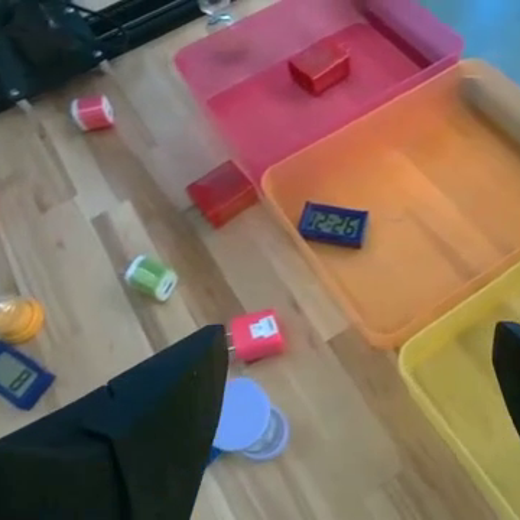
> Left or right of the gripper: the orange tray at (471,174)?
right
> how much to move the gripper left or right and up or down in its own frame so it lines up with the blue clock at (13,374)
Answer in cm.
28.1 left, 17.9 down
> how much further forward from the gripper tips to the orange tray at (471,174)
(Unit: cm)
37.8
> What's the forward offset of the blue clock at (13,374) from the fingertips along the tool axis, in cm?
24.5
